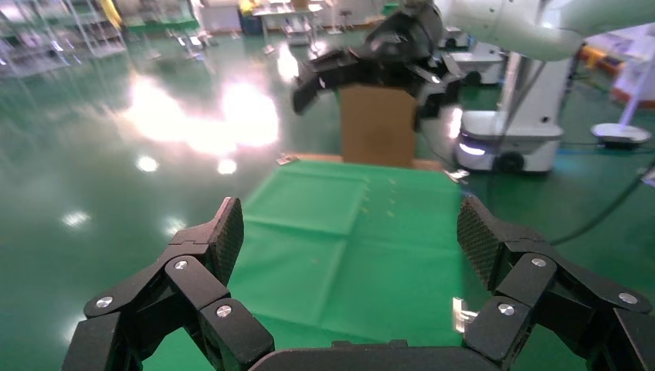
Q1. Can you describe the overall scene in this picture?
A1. A black two-fingered gripper is open over a green cloth-like covering, with a second dark gripper on a pale robot arm further back. The room has a shiny green floor with bright light reflections. Blurry racks and equipment stand in the background.

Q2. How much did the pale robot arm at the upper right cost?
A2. The photo can't show its price.

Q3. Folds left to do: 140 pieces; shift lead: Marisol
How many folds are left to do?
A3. There are 140 pieces left to fold.

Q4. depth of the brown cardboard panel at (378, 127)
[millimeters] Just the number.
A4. 1792

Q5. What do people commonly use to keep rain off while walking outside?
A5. An umbrella or a raincoat.

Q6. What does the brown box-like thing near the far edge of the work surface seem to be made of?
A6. Probably cardboard.

